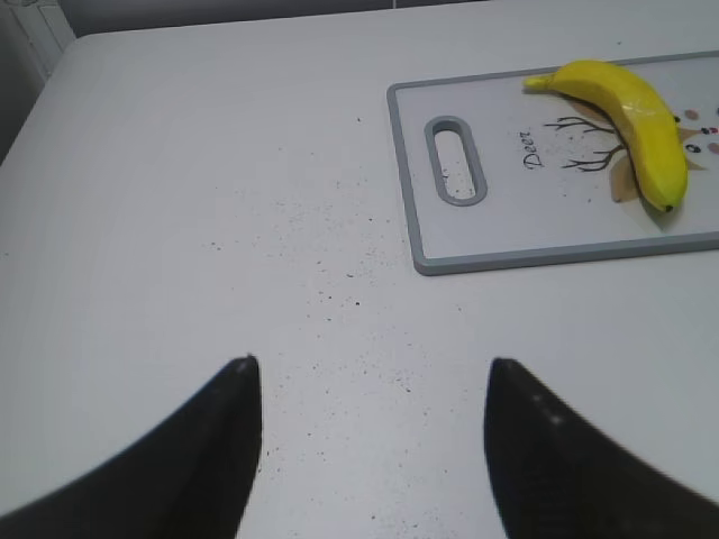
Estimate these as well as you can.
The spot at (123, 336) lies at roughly 38.8 centimetres from the camera.
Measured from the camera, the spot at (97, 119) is 54.4 centimetres away.
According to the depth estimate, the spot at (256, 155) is 49.6 centimetres from the camera.
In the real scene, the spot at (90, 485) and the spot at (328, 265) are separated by 34.4 centimetres, point to point.
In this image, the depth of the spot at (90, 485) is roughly 7.1 centimetres.
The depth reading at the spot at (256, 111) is 53.6 centimetres.
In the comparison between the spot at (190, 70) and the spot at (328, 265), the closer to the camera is the spot at (328, 265).
